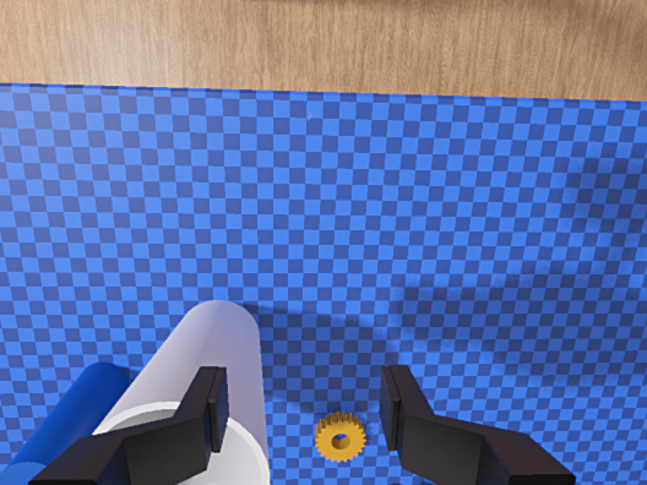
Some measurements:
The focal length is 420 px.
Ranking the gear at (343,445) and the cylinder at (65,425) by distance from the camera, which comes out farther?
gear

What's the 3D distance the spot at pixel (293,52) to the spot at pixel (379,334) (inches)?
36

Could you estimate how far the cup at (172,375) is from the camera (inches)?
7

